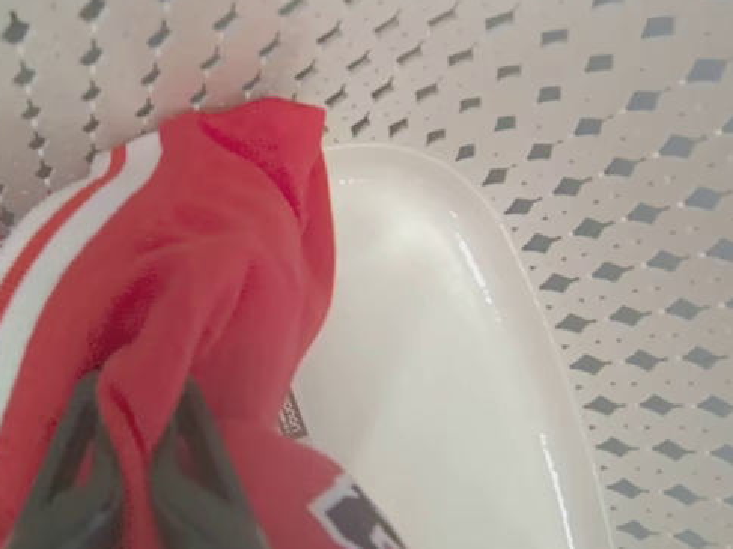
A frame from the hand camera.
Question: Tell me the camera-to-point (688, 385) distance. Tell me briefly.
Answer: I'd say 22.0 centimeters.

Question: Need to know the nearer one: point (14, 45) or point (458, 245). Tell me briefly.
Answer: It looks like point (14, 45) is nearer.

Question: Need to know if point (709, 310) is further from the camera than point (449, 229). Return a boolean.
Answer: False

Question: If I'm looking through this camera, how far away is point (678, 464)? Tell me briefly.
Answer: The camera is 22.9 centimeters from point (678, 464).

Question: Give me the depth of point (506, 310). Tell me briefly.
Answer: Approximately 26.2 centimeters.

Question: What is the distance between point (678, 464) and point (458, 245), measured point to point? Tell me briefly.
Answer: About 8.8 centimeters, straight-line.

